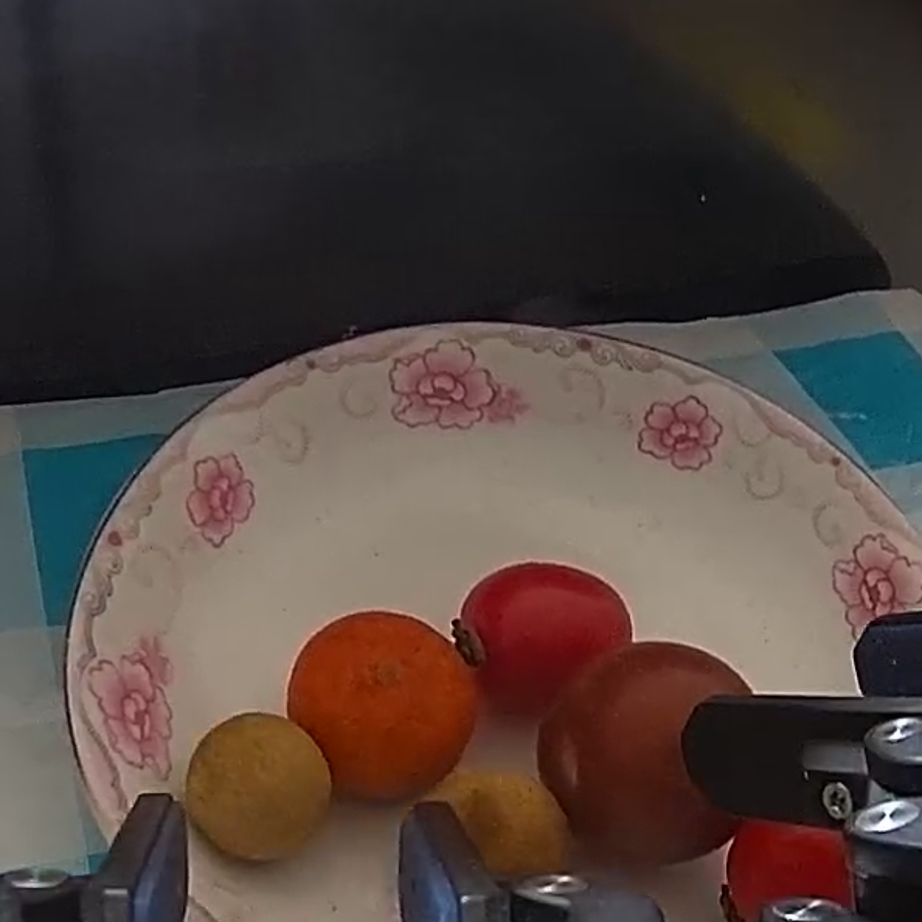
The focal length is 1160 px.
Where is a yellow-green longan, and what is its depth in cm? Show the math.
Location: (259, 786)
Opposite edges: (256, 713), (256, 863)
Apparent size = 863 − 713 = 150 px
Physical size ≈ 2.6 cm
Depth = focal length × physical size / apparent size = 1160 × 2.6 / 150 = 20.1 cm
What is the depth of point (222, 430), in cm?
24.8
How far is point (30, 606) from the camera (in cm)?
25.3
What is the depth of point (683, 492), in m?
0.26
